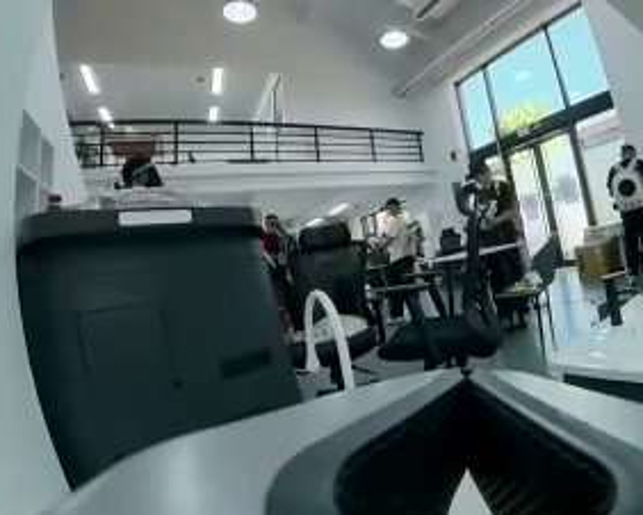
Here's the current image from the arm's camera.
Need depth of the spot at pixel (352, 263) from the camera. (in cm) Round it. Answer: 212 centimetres
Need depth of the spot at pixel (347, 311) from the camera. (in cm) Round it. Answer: 205 centimetres
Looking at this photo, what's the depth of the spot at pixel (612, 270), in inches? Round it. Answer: 111 inches
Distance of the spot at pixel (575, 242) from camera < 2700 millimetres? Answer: no
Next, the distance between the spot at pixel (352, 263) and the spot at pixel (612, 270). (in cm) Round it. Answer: 295 centimetres
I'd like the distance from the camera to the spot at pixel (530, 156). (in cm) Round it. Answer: 419 centimetres
